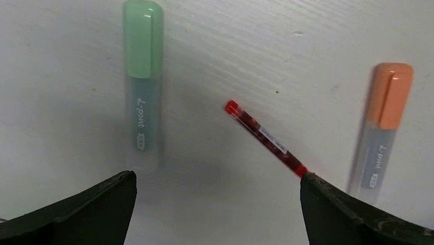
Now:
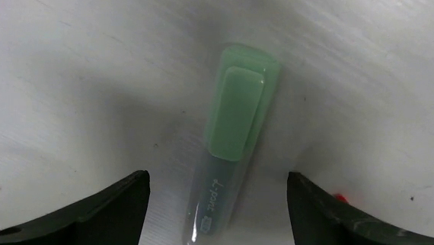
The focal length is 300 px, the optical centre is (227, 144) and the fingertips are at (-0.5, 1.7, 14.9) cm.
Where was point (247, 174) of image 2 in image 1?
[164, 97]
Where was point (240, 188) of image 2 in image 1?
[162, 110]
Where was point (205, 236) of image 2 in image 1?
[143, 152]
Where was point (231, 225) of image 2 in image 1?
[163, 139]
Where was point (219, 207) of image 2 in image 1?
[147, 122]
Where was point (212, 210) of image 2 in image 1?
[143, 126]
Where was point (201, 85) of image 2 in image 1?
[115, 33]
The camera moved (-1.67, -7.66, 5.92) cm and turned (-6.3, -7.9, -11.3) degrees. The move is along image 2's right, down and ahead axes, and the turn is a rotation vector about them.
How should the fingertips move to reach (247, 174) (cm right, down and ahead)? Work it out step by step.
Same point in image 1: (164, 97)
Lens distortion: small
Corrected for the turn = (164, 97) rotated by (6.3, 7.9, 11.3) degrees = (219, 56)
Disparity in y = 56 − 174 = -118 px
Pixels from centre = 56 − 144 = -88 px
Depth = (focal length × move down − pixels from centre × move ahead) / disparity = (300 × (-7.66) − (-88) × 5.92) / (-118) = (-2298 − (-520.96)) / (-118) = -1777.04 / (-118) = 15.1 cm
Right of the camera = (x − centre x) × depth / focal length = (247 − 227) × 15.1 / 300 = 1.0 cm
Down from the camera = (y − centre y) × depth / focal length = (174 − 144) × 15.1 / 300 = 1.5 cm
Offset = (right, down, depth) − fingertips = (1.0, 1.5, 15.1) − (-0.5, 1.7, 14.9) = (1.5, -0.2, 0.2) cm
Between the fingers? yes
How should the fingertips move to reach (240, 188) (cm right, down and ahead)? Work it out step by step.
Same point in image 1: (162, 110)
Lens distortion: small
Corrected for the turn = (162, 110) rotated by (6.3, 7.9, 11.3) degrees = (214, 69)
Disparity in y = 69 − 188 = -119 px
Pixels from centre = 69 − 144 = -75 px
Depth = (focal length × move down − pixels from centre × move ahead) / disparity = (300 × (-7.66) − (-75) × 5.92) / (-119) = (-2298 − (-444)) / (-119) = -1854 / (-119) = 15.6 cm
Right of the camera = (x − centre x) × depth / focal length = (240 − 227) × 15.6 / 300 = 0.7 cm
Down from the camera = (y − centre y) × depth / focal length = (188 − 144) × 15.6 / 300 = 2.3 cm
Offset = (right, down, depth) − fingertips = (0.7, 2.3, 15.6) − (-0.5, 1.7, 14.9) = (1.2, 0.6, 0.7) cm
Between the fingers? yes
